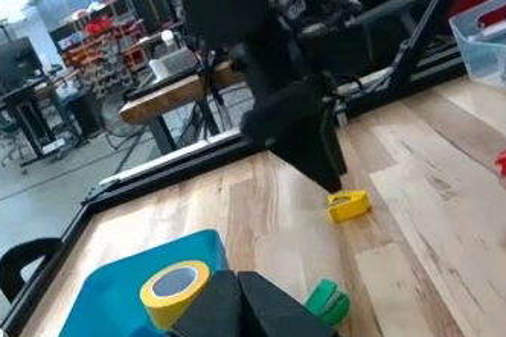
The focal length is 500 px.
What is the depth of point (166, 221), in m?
0.668
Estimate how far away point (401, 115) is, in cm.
61.7
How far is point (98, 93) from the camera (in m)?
4.908
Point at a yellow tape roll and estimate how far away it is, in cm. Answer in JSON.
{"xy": [169, 290], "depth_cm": 40.6}
